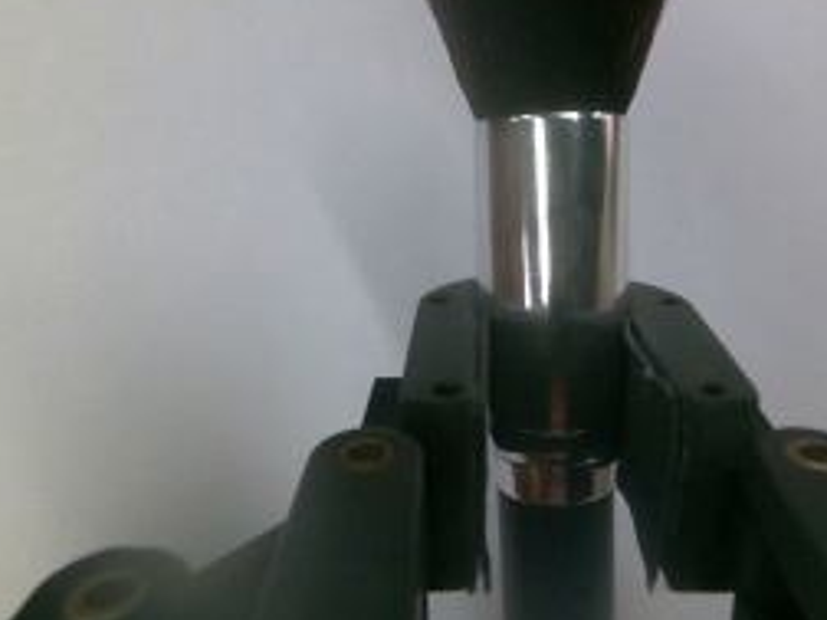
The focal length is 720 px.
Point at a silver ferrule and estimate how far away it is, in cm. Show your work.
Position in the image: (549, 159)
Opposite edges: (551, 113), (551, 310)
Span in the image = 310 − 113 = 197 px
Physical span ≈ 2.4 cm
Depth = focal length × physical span ÷ span in the image = 720 × 2.4 ÷ 197 = 8.8 cm
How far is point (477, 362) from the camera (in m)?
0.084
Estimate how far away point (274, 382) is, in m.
0.163
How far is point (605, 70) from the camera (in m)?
0.084
